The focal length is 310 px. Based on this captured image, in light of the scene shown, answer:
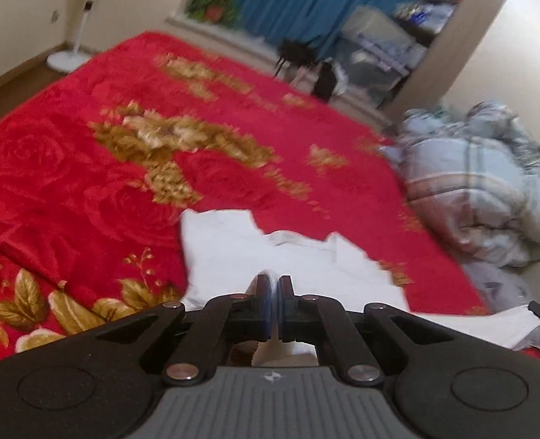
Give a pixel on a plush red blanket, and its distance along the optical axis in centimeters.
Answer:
(56,179), 41.9 centimeters

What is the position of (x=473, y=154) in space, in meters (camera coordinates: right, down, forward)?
(0.829, -0.256, 1.043)

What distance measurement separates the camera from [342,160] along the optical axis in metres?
1.189

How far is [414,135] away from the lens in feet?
5.324

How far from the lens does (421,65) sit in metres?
2.086

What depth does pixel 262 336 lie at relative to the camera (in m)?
0.099

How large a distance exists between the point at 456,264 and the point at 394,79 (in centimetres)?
178.7

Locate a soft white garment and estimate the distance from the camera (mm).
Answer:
(266, 258), 527 mm

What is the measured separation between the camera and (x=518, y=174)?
3.118 feet

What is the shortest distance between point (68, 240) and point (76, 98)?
1.479 ft

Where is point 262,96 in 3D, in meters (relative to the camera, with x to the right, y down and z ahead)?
(-0.036, -0.539, 1.288)

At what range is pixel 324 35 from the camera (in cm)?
244.0

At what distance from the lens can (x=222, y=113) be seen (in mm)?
942

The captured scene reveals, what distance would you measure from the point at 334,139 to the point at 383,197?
39.1 centimetres

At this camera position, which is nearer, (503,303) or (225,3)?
(503,303)

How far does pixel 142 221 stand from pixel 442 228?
1.058 m

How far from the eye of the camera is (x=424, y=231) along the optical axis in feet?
3.612

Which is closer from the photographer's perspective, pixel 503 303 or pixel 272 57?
pixel 503 303

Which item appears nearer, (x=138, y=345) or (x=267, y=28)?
(x=138, y=345)
